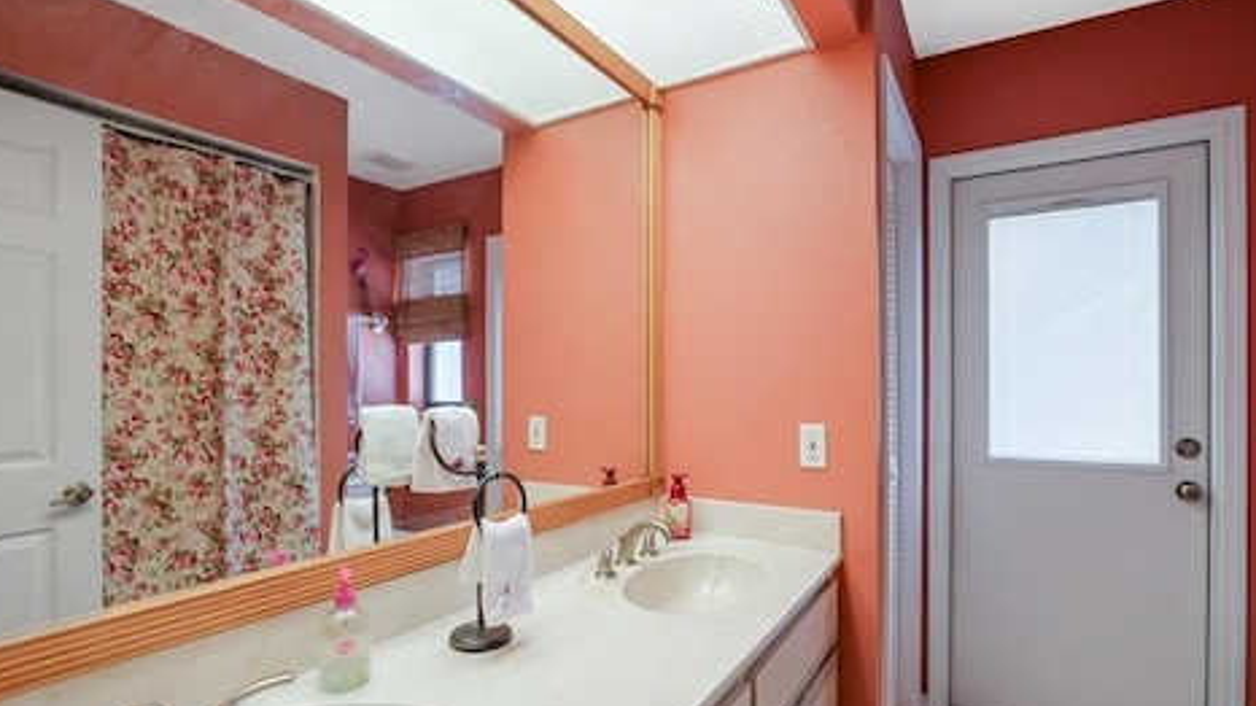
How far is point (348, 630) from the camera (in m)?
0.843
